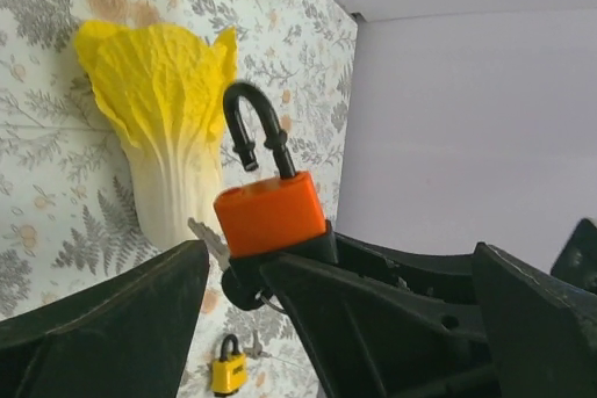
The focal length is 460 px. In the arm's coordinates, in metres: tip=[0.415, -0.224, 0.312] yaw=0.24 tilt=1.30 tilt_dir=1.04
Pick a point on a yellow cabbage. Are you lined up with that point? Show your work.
Yellow cabbage: at (162, 113)
Where the gripper would land, going straight down: left of the image
Error right in the image ~ 0.135 m
Error up in the image ~ 0.059 m
Image right, in the arm's axes = (cos(yaw), sin(yaw)) = (cos(0.24), sin(0.24)) = (0.971, 0.238)
Image up, in the arm's axes = (-sin(yaw), cos(yaw)) = (-0.238, 0.971)
Move = error right * image right + error up * image up = 0.135 * (0.971, 0.238) + 0.059 * (-0.238, 0.971) = (0.117, 0.089) m
New position = tip + move = (0.415, -0.224) + (0.117, 0.089) = (0.532, -0.135) m
Distance to move = sqrt(0.117**2 + 0.089**2) = 0.147 m
Lined up (within 0.02 m)? 0.147 >= 0.02, so no
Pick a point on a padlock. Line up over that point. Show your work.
Padlock: at (270, 214)
Where the gripper would land, going straight down: left of the image
Error right in the image ~ 0.022 m
Error up in the image ~ 0.008 m
Image right, in the arm's axes = (cos(yaw), sin(yaw)) = (cos(0.24), sin(0.24)) = (0.971, 0.238)
Image up, in the arm's axes = (-sin(yaw), cos(yaw)) = (-0.238, 0.971)
Move = error right * image right + error up * image up = 0.022 * (0.971, 0.238) + 0.008 * (-0.238, 0.971) = (0.019, 0.013) m
New position = tip + move = (0.415, -0.224) + (0.019, 0.013) = (0.434, -0.211) m
Distance to move = sqrt(0.019**2 + 0.013**2) = 0.023 m
Lined up before moving (within 0.02 m)? 0.023 >= 0.02, so no
